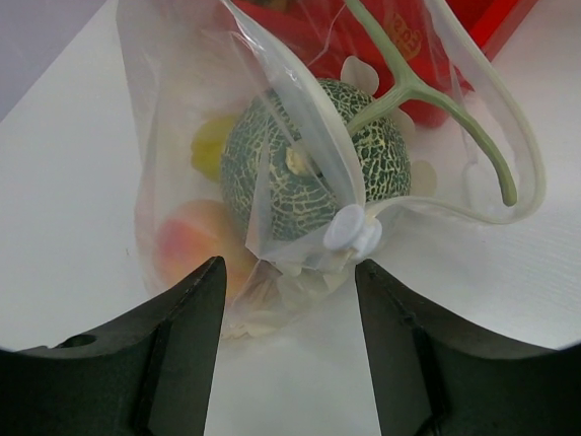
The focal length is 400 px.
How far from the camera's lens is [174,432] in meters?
0.087

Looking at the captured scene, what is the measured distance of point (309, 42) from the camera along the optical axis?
302 millimetres

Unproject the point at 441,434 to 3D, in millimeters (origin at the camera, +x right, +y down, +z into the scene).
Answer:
(26, 38, 68)

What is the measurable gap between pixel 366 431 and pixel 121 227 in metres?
0.276

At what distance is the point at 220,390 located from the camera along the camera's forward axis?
0.922ft

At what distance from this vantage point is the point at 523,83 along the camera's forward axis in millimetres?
310

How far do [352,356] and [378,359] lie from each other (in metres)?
0.157

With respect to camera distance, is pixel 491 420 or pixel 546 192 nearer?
pixel 491 420

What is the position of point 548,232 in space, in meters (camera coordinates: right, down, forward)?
(0.172, 0.010, 0.258)

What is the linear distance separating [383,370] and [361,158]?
12.0 centimetres

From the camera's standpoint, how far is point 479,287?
0.844 ft

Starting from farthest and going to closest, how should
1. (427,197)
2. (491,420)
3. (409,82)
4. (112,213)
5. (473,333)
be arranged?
(112,213)
(427,197)
(409,82)
(473,333)
(491,420)

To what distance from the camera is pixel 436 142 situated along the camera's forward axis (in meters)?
0.311

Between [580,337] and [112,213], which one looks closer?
[580,337]

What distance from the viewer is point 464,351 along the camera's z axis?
6.7cm

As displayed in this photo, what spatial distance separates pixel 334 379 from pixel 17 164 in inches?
17.33

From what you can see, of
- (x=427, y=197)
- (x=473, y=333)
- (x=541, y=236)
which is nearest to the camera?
(x=473, y=333)

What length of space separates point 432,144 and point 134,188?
28.1 cm

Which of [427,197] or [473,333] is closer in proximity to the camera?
[473,333]

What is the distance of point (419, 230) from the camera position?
0.937 feet

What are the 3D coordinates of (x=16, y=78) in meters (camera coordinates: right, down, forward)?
(-0.353, -0.180, 0.514)

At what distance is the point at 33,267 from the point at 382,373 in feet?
1.291

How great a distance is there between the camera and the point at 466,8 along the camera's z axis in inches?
13.99
